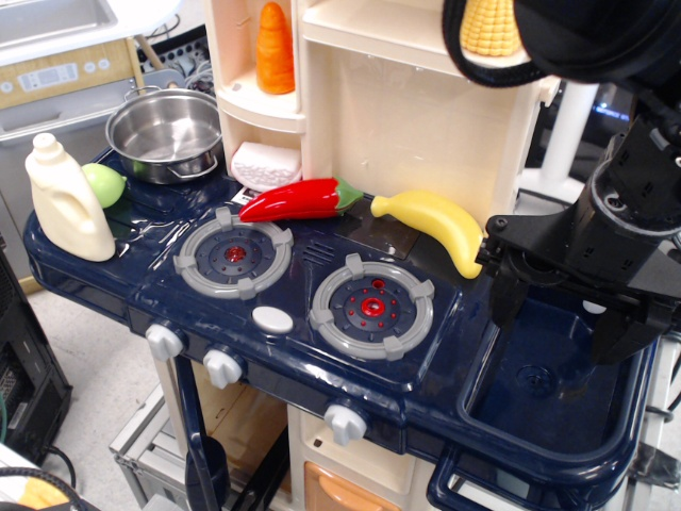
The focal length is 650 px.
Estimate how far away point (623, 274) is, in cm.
28.0
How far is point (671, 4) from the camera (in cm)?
14.5
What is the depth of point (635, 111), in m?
0.242
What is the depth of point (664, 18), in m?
0.142
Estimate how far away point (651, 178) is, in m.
0.234
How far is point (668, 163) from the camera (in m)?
0.225
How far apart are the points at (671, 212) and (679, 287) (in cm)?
5.8
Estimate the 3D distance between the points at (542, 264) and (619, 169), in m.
0.072
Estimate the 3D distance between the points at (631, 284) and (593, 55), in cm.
16.2
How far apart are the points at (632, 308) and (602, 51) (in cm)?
18.8
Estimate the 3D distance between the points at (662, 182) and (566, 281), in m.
0.087
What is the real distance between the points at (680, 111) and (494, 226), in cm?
12.1
